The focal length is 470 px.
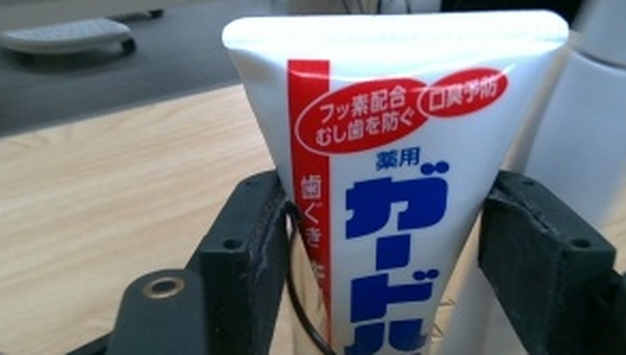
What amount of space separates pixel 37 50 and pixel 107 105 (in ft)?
1.142

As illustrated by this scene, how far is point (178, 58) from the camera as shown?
62.96 inches

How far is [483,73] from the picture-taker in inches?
2.76

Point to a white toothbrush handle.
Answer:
(577, 125)

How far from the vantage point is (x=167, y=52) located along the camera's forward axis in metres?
1.633

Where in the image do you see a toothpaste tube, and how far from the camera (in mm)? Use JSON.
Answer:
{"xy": [398, 189], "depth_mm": 80}

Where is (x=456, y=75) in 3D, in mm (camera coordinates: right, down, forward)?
(22, -15, 70)

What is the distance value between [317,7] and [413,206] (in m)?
1.487

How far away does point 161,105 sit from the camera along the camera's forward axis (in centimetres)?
34.8

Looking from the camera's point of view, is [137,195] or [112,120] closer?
[137,195]

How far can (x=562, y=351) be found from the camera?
0.244ft

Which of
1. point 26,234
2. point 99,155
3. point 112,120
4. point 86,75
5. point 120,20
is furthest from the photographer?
point 120,20

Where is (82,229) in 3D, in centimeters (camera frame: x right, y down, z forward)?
(-12.3, 2.8, 25.3)

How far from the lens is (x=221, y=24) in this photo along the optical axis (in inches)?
71.82

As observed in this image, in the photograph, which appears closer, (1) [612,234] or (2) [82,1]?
(1) [612,234]

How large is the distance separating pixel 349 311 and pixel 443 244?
2.3 cm

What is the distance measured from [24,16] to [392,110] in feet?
4.075

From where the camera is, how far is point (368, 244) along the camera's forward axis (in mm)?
85

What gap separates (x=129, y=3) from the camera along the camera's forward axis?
1.150 m
